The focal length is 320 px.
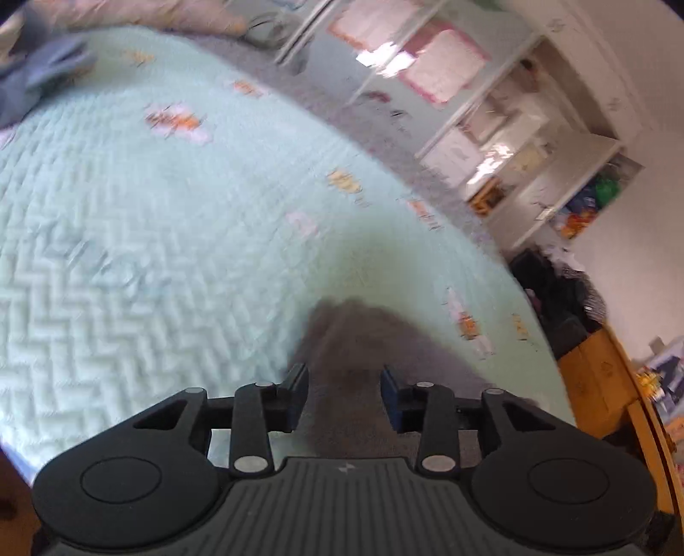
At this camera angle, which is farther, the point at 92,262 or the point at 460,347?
the point at 460,347

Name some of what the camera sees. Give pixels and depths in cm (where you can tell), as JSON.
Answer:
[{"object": "bluish cloth", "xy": [38, 81]}, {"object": "mint quilted bed", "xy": [149, 239], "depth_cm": 22.6}]

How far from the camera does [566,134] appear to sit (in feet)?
8.623

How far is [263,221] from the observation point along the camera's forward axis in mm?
344

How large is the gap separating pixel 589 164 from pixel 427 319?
2821mm

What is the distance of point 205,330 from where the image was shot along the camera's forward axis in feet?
0.702

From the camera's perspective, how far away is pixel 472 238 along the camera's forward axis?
1.051 meters

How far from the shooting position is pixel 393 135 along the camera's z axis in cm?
222.2

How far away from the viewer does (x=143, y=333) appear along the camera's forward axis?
178mm

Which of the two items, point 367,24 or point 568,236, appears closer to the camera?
point 367,24

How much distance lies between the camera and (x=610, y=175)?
77.24 inches

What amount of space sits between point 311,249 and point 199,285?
6.41 inches

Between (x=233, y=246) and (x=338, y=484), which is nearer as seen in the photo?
(x=338, y=484)

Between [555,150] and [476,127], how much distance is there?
106.1cm

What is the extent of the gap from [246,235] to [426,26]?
8.004 feet

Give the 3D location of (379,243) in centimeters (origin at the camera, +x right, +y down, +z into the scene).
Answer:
(5.0, -8.3, 50.2)

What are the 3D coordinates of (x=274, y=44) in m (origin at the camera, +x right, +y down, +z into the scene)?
(-0.561, -1.921, 1.832)

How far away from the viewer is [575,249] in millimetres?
2133
